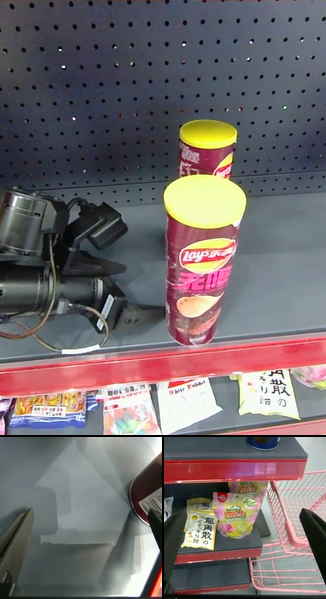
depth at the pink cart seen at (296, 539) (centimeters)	42
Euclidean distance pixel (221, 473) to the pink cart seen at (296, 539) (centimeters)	28
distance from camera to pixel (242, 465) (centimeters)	27
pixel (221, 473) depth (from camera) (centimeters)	27
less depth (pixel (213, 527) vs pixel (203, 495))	pixel (213, 527)
